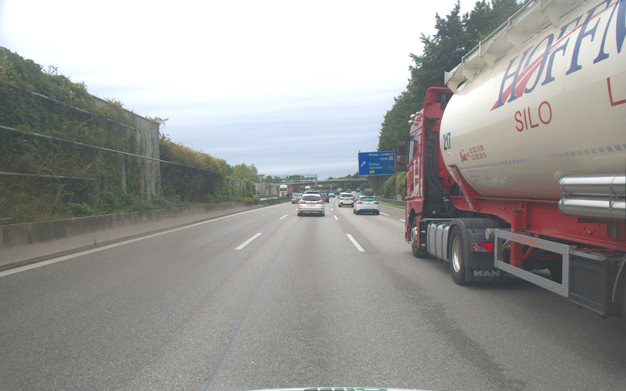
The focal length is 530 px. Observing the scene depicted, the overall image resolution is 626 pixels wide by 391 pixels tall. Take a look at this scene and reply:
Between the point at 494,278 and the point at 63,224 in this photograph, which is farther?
the point at 63,224

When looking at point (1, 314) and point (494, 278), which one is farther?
point (494, 278)

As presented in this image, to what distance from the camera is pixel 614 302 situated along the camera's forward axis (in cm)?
449

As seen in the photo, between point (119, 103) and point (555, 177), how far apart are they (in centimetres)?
1774

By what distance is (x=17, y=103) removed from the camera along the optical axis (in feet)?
41.4

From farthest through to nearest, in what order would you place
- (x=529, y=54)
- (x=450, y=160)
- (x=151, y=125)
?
(x=151, y=125) → (x=450, y=160) → (x=529, y=54)

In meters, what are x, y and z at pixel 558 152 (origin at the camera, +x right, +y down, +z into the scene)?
(2.66, -0.42, 5.83)

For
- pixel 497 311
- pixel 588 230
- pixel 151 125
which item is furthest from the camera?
pixel 151 125

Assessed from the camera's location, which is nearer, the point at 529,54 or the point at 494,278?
the point at 529,54

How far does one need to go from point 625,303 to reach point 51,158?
14.2 metres

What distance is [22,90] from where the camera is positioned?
42.2ft

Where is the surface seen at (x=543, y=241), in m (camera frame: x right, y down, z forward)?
(2.50, 0.52, 5.84)

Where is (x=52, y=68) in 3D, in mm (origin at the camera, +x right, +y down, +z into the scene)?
(-7598, -3373, 15059)

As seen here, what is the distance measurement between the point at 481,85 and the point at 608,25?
142 inches

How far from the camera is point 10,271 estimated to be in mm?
9964

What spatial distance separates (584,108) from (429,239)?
21.6 feet

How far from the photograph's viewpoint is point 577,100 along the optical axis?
5110 mm

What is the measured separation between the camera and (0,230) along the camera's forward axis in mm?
10675

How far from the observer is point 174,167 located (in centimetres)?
2671

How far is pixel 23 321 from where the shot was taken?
243 inches

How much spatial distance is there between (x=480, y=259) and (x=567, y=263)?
6.45ft

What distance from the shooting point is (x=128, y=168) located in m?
20.8

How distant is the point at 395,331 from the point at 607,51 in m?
3.39
